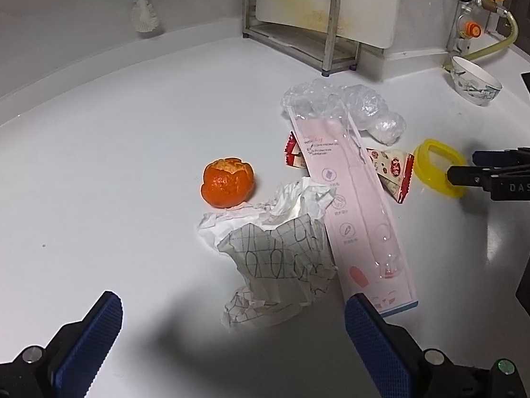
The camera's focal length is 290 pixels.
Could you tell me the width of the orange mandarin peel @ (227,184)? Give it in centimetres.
Maybe 4.1cm.

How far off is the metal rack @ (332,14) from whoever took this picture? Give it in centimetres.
About 30.7cm.

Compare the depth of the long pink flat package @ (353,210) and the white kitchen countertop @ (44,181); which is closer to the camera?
The closer one is the long pink flat package.

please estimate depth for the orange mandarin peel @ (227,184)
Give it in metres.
The orange mandarin peel @ (227,184) sits about 0.213m away.

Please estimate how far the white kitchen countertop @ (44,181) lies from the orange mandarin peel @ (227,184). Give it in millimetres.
I'd say 201mm.

